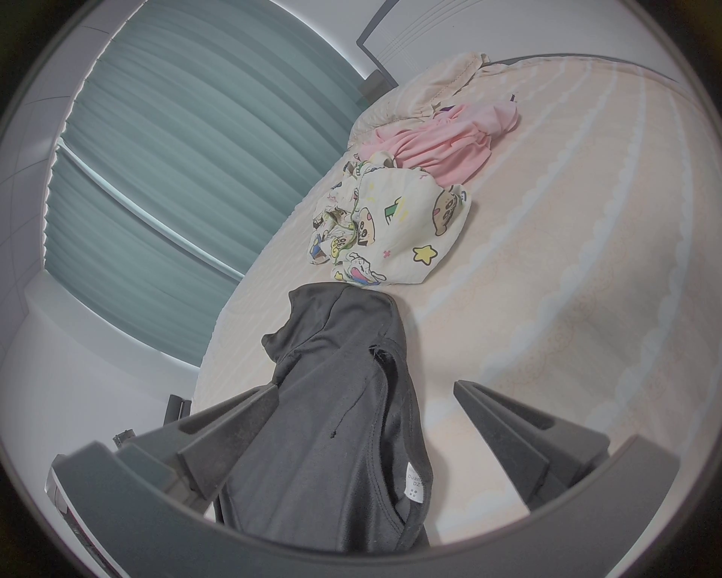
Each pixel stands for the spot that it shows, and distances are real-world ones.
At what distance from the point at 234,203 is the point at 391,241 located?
5.033 ft

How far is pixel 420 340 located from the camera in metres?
0.166

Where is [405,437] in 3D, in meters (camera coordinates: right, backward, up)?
(0.032, -0.114, -0.103)

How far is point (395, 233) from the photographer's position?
168 millimetres

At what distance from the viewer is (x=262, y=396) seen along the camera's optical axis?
7.5 centimetres

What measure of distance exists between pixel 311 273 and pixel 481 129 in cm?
38.1

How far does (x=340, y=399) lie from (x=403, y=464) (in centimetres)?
9.5

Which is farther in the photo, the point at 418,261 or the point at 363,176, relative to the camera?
the point at 363,176

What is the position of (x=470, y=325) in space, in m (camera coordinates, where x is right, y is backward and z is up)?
(0.088, -0.142, -0.029)

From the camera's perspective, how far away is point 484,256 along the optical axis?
0.160 meters

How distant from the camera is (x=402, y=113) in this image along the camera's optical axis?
46.8 centimetres

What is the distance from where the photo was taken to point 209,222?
1.213 m

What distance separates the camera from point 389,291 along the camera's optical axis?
0.225 meters

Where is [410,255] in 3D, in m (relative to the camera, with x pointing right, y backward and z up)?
(0.048, -0.180, 0.032)

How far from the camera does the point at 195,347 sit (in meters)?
1.792

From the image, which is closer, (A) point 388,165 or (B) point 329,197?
(A) point 388,165

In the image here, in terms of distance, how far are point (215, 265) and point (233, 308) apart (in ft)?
2.482

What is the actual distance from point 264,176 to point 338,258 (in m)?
1.352

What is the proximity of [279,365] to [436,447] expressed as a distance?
0.806ft

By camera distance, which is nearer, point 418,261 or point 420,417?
point 420,417

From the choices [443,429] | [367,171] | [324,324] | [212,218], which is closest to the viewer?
[443,429]

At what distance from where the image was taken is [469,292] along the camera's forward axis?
0.156 metres

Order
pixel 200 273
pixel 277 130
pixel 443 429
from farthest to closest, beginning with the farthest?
pixel 200 273 > pixel 277 130 > pixel 443 429
